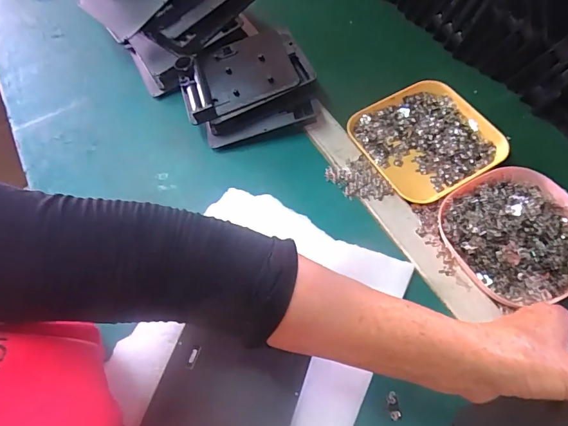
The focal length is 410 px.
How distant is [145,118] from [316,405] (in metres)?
0.389

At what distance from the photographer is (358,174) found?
434mm

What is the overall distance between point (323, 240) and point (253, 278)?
0.166 metres

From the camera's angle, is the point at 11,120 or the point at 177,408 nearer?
the point at 177,408

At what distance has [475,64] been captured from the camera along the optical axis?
521 mm

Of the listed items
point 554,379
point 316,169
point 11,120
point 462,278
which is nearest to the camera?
point 554,379

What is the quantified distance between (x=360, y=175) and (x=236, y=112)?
16.0cm

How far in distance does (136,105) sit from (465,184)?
0.407m

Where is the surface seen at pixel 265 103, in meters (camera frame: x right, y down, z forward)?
(-0.021, -0.126, 0.476)

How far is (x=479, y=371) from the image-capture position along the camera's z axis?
233 mm

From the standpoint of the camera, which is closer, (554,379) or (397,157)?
(554,379)

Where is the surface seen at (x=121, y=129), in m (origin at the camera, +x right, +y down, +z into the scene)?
(-0.197, -0.102, 0.521)

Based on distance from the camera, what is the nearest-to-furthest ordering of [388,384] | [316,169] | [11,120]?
[388,384] < [316,169] < [11,120]

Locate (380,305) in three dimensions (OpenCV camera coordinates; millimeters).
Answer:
(61, 58, 251)

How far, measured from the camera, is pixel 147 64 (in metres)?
0.547

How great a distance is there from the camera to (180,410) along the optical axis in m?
0.335

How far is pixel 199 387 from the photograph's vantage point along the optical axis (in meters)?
0.340

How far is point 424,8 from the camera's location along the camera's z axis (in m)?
0.555

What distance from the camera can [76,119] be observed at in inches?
20.80

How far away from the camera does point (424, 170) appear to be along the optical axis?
1.466 feet

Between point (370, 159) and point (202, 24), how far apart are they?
27.6 cm

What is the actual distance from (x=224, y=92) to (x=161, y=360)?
0.296 m

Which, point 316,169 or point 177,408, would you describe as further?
point 316,169
